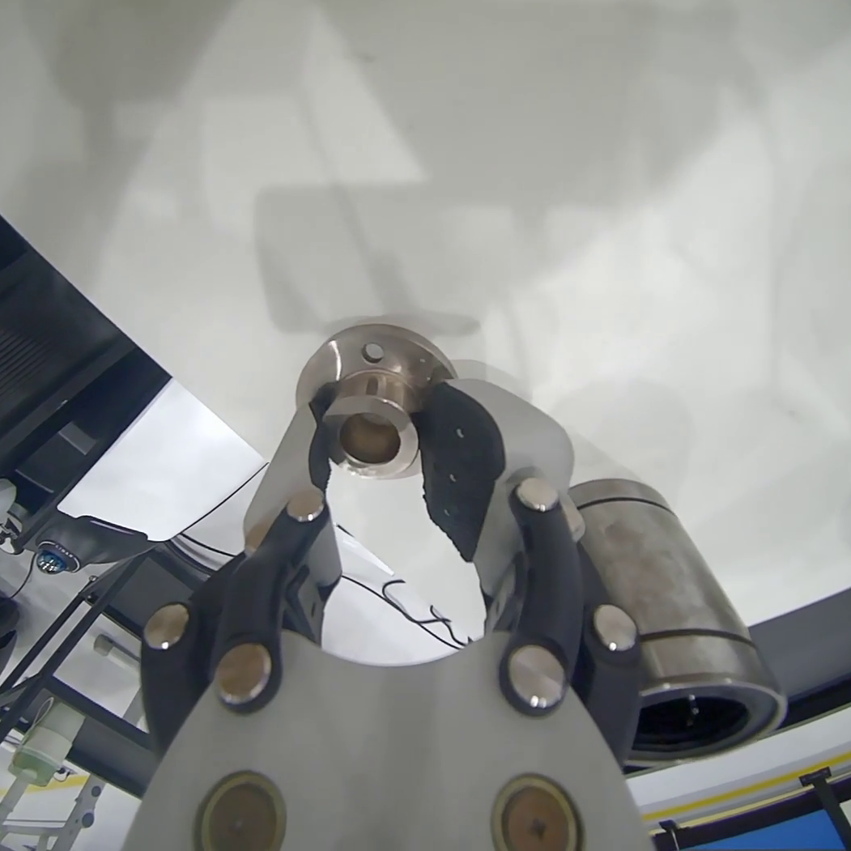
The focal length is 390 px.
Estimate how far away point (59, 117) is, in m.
0.103
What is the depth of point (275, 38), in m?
0.089
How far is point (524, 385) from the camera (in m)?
0.125
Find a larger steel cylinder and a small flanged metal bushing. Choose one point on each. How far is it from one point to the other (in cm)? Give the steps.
Larger steel cylinder: pixel (664, 595), depth ≈ 9.8 cm
Small flanged metal bushing: pixel (371, 400), depth ≈ 11.1 cm
Offset across the image ≈ 9.5 cm
Depth offset = 11.1 - 9.8 = 1.3 cm
Straight-line distance = √(offset across the image² + depth offset²) = √(9.5² + 1.3²) = 9.6 cm
